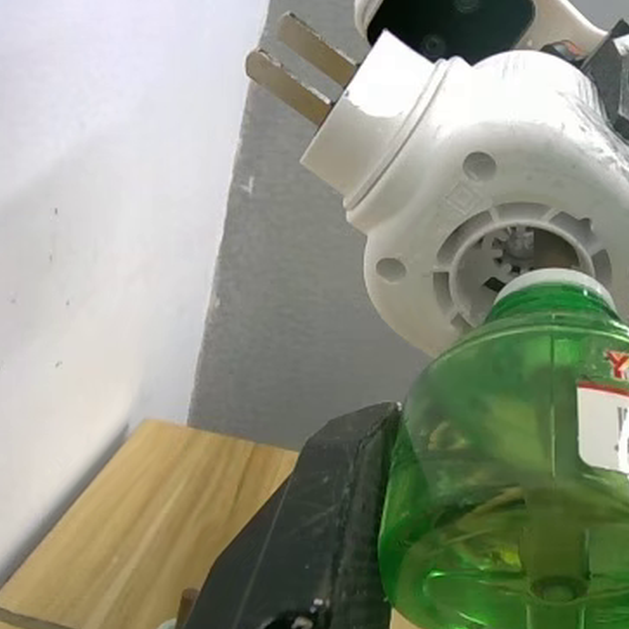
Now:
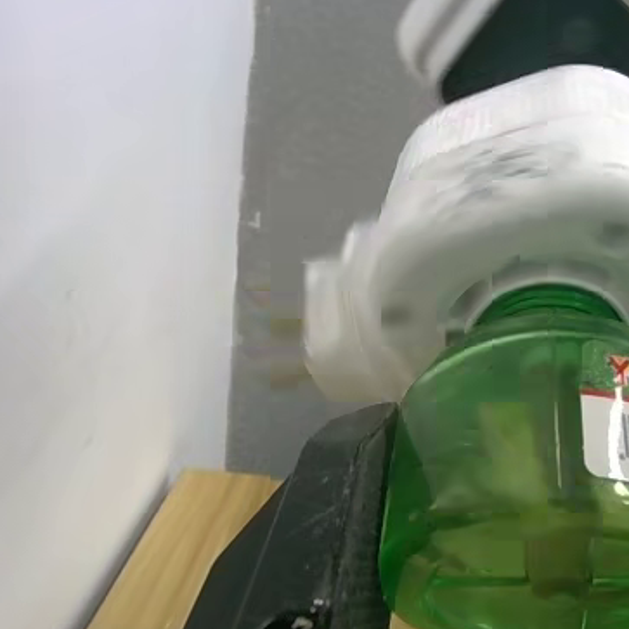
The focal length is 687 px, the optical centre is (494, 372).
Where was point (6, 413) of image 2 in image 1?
out of view
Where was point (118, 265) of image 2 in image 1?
[108, 198]
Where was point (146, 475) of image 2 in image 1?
[107, 416]
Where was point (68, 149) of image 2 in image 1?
[74, 70]
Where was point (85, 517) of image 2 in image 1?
[42, 443]
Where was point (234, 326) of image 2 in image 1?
[213, 288]
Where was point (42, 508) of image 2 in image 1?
[0, 423]
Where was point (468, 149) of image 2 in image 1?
moved
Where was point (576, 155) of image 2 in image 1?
moved
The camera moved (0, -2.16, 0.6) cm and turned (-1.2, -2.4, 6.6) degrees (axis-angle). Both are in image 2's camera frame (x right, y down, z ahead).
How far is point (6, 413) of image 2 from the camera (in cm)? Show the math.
Match in image 1: out of view, so can't triangulate
Estimated depth ≈ 28.4 cm
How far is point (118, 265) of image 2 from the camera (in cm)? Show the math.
Match in image 1: (108, 198)
Lens distortion: small
With the camera's turn undone = (108, 198) rotated by (1.2, 2.4, -6.6) degrees = (125, 230)
Parallax in y = 230 − 265 = -35 px
Pixels from centre = 230 − 372 = -142 px
Depth = (focal length × move down − pixels from centre × move ahead) ÷ parallax = (687 × (-2.16) − (-142) × 0.6) ÷ (-35) = (-1483.92 − (-85.2)) ÷ (-35) = -1398.72 ÷ (-35) = 40.0 cm
